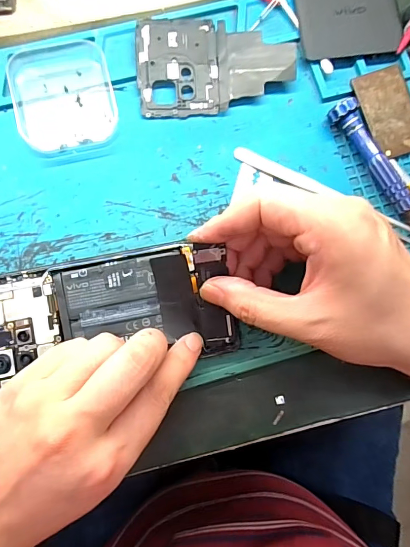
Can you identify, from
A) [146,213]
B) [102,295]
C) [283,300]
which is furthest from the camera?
[146,213]

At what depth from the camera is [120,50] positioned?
0.854ft

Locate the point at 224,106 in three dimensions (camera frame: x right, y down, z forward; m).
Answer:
(0.012, -0.113, 0.267)

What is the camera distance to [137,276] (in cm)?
23.1

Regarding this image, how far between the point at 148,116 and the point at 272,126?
85 mm

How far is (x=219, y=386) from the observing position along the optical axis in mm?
236

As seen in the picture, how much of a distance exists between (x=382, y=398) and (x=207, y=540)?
0.575ft

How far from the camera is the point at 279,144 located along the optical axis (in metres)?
0.27

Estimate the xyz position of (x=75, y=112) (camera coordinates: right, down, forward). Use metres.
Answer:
(-0.087, -0.106, 0.249)

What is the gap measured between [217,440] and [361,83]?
258 mm

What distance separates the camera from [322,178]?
269 mm

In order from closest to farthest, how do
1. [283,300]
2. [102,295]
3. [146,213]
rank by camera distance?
[283,300] → [102,295] → [146,213]

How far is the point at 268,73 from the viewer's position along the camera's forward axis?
0.27m

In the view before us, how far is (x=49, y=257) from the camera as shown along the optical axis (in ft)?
0.77

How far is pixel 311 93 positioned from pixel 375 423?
1.321ft

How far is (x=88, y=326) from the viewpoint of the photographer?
22.1cm

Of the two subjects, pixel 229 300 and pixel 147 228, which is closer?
pixel 229 300

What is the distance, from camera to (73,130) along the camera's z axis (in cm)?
24.7

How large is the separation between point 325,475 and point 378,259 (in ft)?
1.29

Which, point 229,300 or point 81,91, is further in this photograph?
point 81,91

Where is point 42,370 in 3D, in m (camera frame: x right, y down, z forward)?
(-0.081, 0.048, 0.178)

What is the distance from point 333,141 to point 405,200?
6.2 cm
